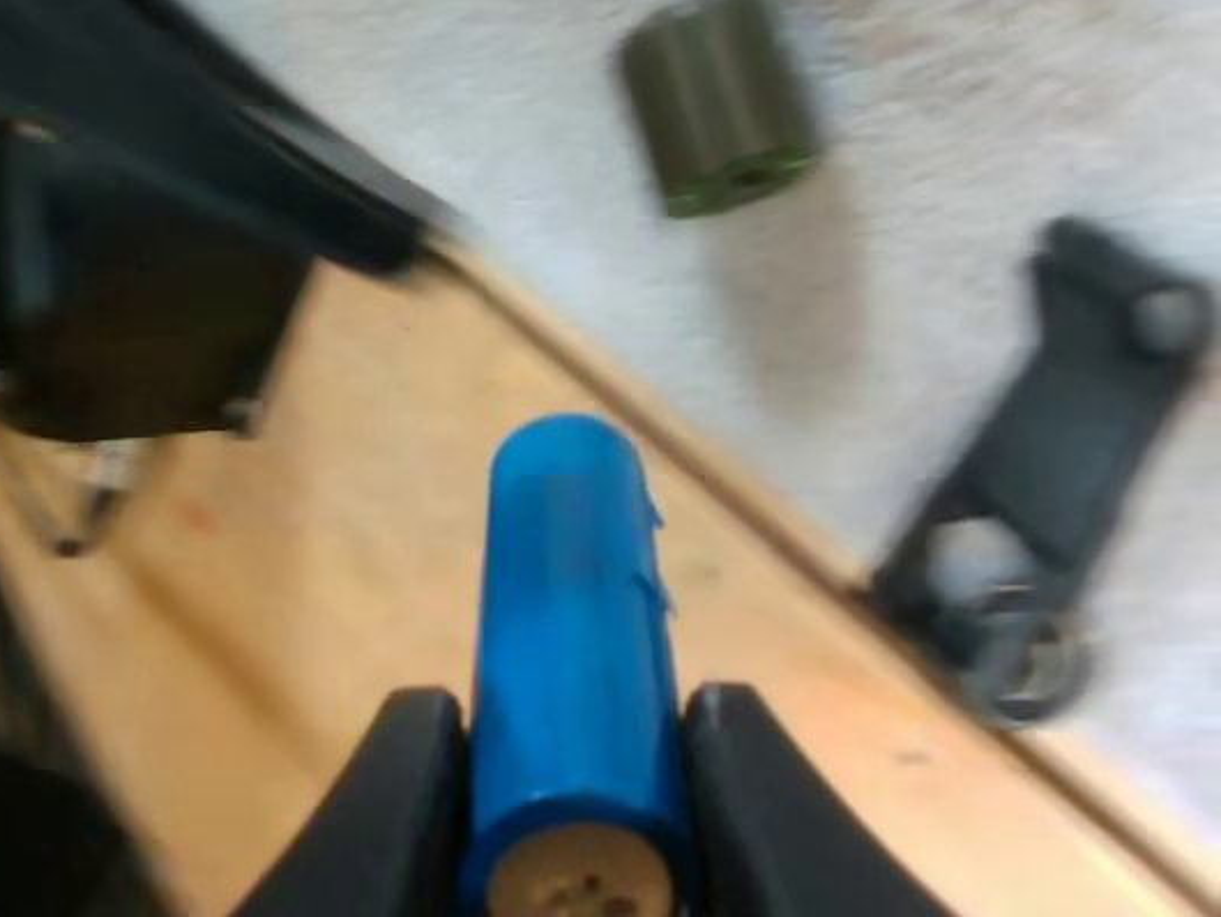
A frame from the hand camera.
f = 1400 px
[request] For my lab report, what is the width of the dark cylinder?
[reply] ~38mm.
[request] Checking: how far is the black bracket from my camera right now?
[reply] ~287mm.
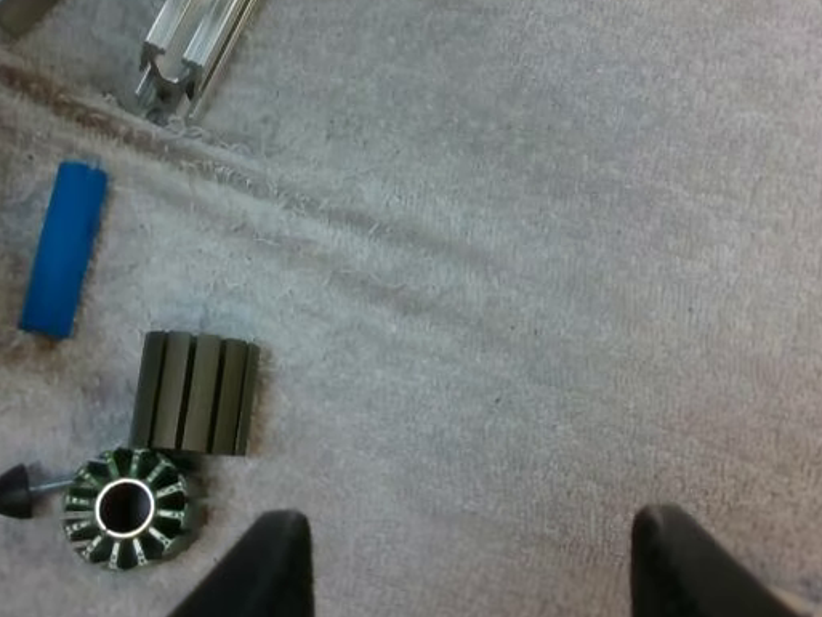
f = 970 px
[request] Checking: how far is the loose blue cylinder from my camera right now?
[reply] ~358mm.
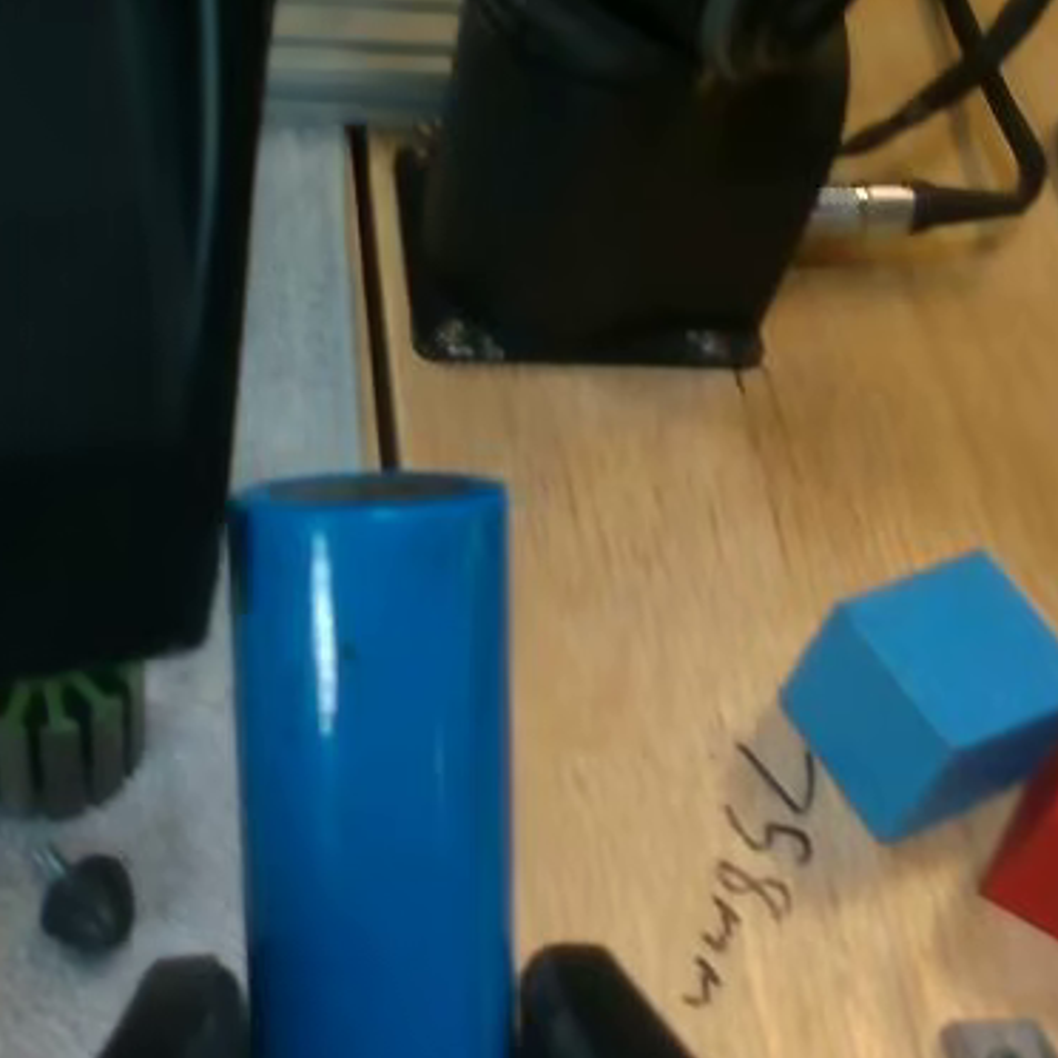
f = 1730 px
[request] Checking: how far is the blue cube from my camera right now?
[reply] ~362mm.
